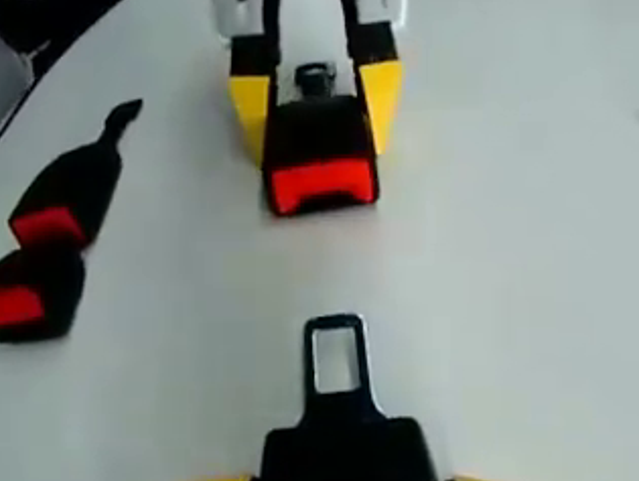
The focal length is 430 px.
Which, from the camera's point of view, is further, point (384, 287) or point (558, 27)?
point (558, 27)

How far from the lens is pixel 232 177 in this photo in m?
0.23

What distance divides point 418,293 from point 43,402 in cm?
16.7

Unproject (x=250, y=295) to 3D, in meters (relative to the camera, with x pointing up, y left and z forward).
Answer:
(-0.022, 0.028, 0.172)

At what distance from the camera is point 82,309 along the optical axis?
0.587 ft

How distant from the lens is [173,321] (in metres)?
0.17

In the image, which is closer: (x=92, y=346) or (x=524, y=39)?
(x=92, y=346)

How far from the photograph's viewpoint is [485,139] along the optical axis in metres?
0.23

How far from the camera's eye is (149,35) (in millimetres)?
446

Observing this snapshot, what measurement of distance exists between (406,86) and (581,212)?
0.474 ft

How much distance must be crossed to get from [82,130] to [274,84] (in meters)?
0.19

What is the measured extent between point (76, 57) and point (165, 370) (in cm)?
50.3

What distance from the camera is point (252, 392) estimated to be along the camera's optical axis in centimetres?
14.3

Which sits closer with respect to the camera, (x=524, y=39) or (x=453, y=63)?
(x=453, y=63)

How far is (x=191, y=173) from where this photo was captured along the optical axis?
0.769 ft

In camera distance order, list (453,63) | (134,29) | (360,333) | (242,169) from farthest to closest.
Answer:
(134,29) → (453,63) → (242,169) → (360,333)

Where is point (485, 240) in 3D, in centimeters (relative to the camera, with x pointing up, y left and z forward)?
(0.1, -7.2, 17.8)

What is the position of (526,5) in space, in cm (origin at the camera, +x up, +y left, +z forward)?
(28.9, -23.7, 41.1)

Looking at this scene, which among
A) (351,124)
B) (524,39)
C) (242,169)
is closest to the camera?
(351,124)

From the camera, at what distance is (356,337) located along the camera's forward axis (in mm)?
147

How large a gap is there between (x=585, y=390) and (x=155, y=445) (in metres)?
0.16

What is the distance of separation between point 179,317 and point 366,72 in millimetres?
142

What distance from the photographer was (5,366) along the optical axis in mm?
162
